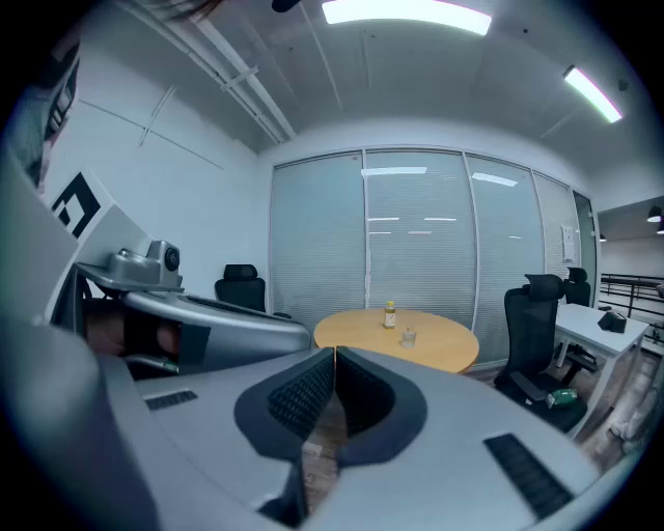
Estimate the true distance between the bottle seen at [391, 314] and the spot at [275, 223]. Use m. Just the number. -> 1.48
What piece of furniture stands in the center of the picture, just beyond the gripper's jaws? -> It is a round table with a light wooden top.
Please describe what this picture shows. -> The picture shows a wide-angle view from a gripper-mounted camera of an office room with a round wooden table holding a small bottle and a clear glass, black office chairs, a white desk, and glass partitions with blinds.
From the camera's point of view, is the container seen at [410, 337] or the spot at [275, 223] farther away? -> spot at [275, 223]
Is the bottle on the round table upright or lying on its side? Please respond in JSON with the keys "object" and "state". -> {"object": "bottle", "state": "upright"}
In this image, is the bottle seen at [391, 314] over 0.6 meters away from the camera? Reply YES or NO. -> YES.
